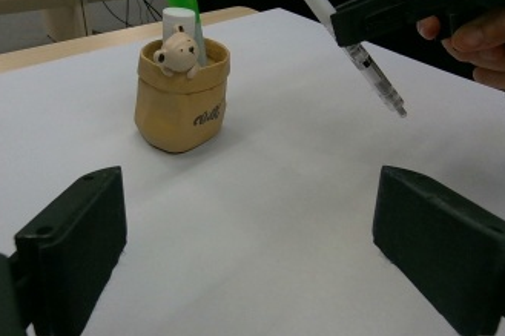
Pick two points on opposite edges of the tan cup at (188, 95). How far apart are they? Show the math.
Real size ~ 7.3 cm
Opposite edges: (138, 92), (224, 98)
Size in pixels = sqrt((224 - 138)**2 + (98 - 92)**2) = 86 px
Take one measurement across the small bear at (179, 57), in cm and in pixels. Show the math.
Real size ~ 3.0 cm
Opposite edges: (167, 74), (192, 41)
Size in pixels = sqrt((192 - 167)**2 + (74 - 41)**2) = 41 px
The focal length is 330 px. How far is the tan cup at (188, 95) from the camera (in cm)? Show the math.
Distance = focal length * real size / size in pixels = 330 * 7.3 / 86 = 28.0 cm
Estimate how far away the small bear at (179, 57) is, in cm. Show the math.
Distance = focal length * real size / size in pixels = 330 * 3.0 / 41 = 24.1 cm
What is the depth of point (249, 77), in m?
0.423
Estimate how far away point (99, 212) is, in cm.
8.0
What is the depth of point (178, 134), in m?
0.280
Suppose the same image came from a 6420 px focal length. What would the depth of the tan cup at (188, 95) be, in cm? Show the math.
Distance = focal length * real size / size in pixels = 6420 * 7.3 / 86 = 545.0 cm
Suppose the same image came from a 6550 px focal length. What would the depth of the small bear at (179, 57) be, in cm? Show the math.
Distance = focal length * real size / size in pixels = 6550 * 3.0 / 41 = 479.3 cm
